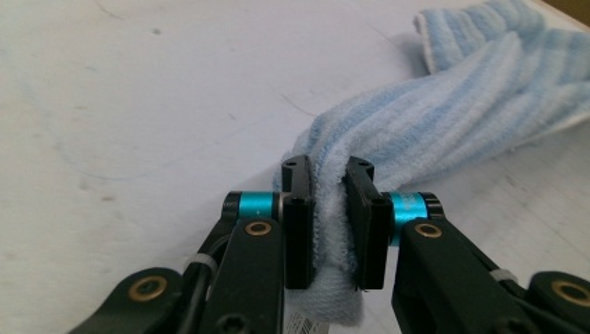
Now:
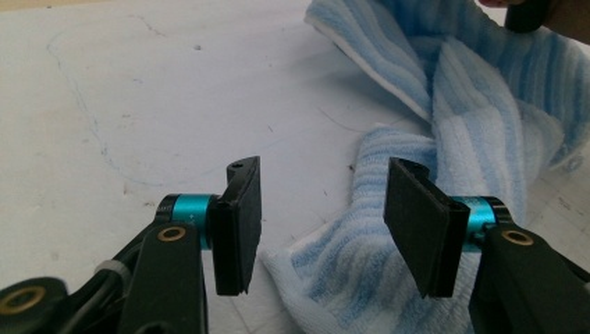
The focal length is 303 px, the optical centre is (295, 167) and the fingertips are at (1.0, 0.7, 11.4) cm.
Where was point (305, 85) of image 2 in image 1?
[268, 70]
